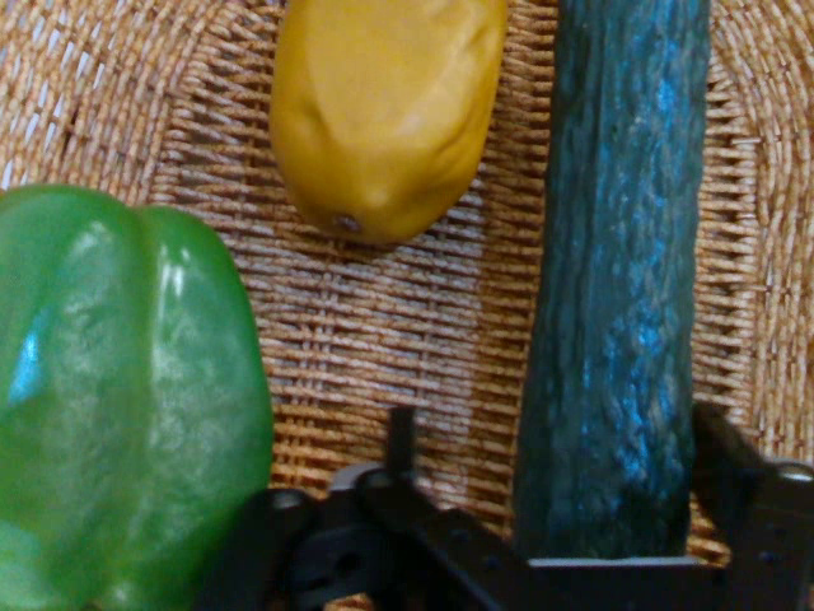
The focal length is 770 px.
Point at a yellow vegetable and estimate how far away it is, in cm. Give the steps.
Location: (380, 108)
Edge pixels: (270, 122), (489, 122)
Apparent span = 489 - 270 = 219 px
Actual span: about 5.0 cm
Distance = focal length * actual span / apparent span = 770 * 5.0 / 219 = 17.6 cm
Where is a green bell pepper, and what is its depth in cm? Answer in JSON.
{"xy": [120, 395], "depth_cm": 14.0}
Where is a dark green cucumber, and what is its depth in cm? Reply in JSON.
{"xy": [622, 293], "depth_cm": 16.8}
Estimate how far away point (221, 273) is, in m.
0.16
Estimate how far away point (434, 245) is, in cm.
21.9
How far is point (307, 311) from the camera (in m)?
0.21
